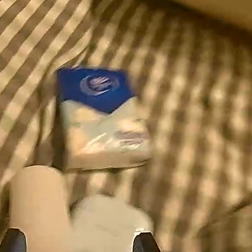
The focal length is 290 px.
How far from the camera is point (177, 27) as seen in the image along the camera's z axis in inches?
10.58

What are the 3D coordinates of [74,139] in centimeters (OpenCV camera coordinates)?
(-3.0, 0.8, 16.8)

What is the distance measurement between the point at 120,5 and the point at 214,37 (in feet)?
0.33

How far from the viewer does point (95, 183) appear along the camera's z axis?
0.593 ft

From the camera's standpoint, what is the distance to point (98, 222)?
0.521ft

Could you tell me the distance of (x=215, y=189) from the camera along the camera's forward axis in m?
0.18

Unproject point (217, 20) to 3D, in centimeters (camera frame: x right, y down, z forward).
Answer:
(8.8, -9.9, 25.4)

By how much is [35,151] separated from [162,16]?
0.618ft

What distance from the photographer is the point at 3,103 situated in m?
0.18

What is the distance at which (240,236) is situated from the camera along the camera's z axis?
148 mm

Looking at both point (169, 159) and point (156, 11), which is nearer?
point (169, 159)

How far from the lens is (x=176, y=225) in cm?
16.8

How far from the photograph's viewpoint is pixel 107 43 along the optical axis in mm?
256

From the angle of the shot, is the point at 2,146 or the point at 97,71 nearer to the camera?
the point at 2,146

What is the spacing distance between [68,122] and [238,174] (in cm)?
11.6

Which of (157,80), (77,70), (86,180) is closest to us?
(86,180)

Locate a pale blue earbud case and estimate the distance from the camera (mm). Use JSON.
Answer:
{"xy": [110, 240], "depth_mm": 155}

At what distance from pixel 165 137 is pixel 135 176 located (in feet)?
0.11
